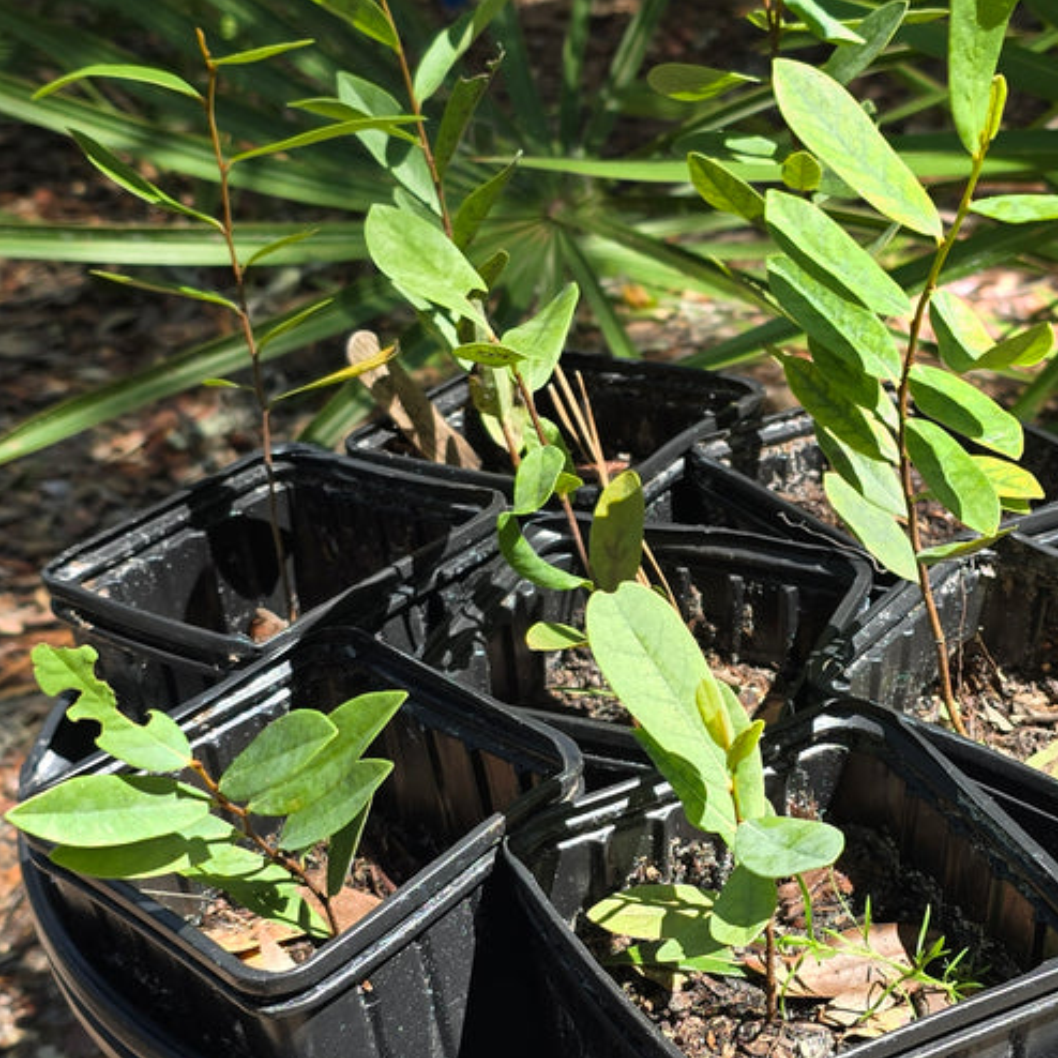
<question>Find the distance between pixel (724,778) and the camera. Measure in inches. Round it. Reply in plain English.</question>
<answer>Seen from the camera, pixel (724,778) lies at a depth of 24 inches.</answer>
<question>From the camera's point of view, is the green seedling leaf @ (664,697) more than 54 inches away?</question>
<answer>No</answer>
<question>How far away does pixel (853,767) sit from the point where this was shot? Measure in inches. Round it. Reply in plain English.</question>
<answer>Pixel (853,767) has a depth from the camera of 27 inches.</answer>
